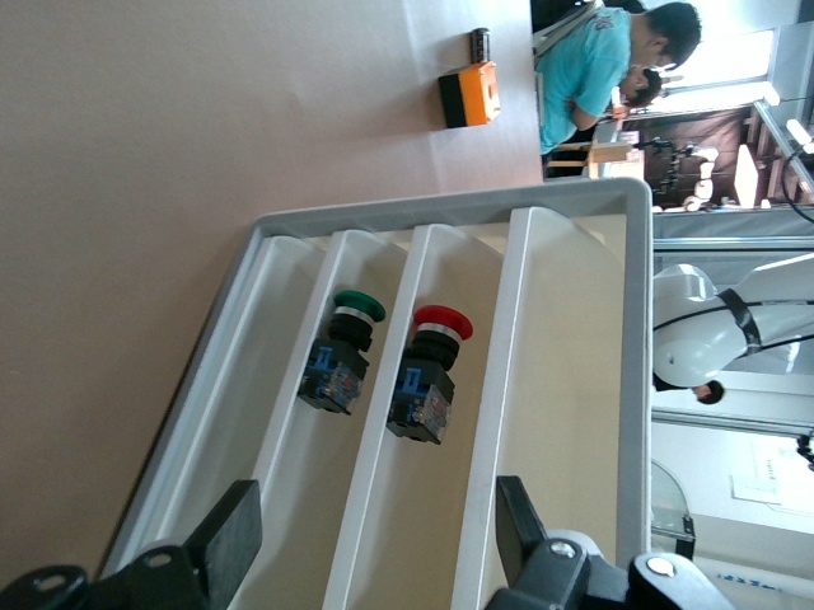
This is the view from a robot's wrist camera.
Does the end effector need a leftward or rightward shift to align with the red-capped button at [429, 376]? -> right
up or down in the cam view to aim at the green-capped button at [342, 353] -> up
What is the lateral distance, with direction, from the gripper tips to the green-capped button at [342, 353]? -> left 33 mm
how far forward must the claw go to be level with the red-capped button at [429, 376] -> about 119 mm
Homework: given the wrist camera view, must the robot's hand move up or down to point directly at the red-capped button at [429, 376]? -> up
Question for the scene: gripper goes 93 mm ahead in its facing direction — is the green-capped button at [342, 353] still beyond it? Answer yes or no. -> yes
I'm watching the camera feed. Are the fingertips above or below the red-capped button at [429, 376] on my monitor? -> below
